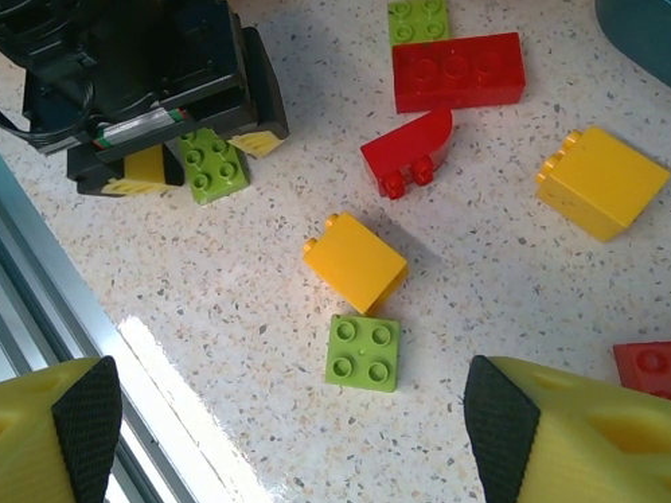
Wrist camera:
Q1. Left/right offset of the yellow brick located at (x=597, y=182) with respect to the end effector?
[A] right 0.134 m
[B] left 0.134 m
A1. [A] right 0.134 m

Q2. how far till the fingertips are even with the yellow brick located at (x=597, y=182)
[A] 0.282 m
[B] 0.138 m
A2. [B] 0.138 m

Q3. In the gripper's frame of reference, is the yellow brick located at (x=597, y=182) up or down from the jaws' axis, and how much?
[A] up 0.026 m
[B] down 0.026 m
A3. [B] down 0.026 m

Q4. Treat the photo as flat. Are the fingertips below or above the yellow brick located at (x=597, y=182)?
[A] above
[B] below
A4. [B] below

